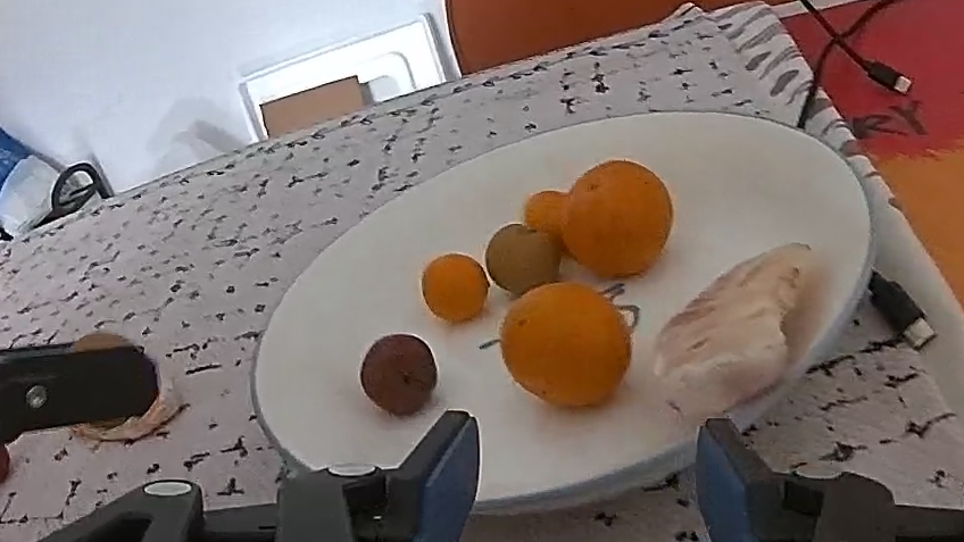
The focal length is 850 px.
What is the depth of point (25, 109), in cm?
180.2
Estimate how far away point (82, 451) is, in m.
0.315
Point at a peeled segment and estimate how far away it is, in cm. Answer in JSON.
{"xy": [720, 355], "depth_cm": 19.7}
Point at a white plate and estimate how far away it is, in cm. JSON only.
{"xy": [751, 185], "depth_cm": 30.3}
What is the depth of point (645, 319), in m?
0.286
